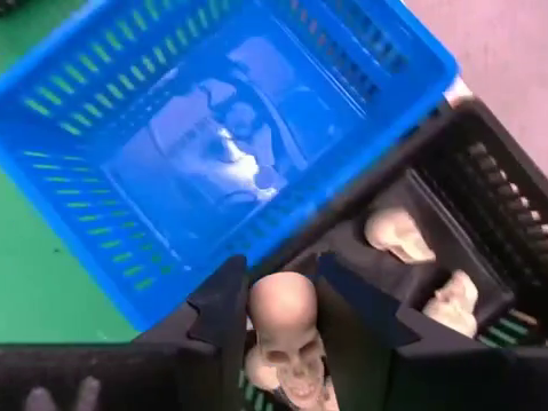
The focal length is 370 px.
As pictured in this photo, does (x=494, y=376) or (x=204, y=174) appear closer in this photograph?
(x=494, y=376)

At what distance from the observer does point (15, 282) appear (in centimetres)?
17.6

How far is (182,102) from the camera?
7.41 inches

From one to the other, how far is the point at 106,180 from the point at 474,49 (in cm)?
21.0

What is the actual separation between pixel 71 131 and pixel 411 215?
172 millimetres

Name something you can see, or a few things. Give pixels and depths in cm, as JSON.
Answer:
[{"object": "blue bin", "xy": [220, 136], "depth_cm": 18.8}, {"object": "cream skull", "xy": [280, 326], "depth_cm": 8.8}]

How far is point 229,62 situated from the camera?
19.2cm

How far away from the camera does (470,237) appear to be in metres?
0.193

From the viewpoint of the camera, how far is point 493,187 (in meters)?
0.161

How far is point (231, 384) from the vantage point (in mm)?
72

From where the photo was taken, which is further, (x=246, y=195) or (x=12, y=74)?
(x=246, y=195)

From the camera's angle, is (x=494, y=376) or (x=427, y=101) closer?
(x=494, y=376)

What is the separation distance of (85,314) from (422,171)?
18.4cm

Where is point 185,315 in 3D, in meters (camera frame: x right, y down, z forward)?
(-0.016, 0.020, 0.067)

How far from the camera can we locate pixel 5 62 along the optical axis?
186 mm

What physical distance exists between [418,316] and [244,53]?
0.537 feet

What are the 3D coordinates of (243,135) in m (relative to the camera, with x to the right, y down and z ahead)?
(-0.016, -0.036, 0.189)

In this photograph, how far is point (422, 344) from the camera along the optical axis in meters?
0.061
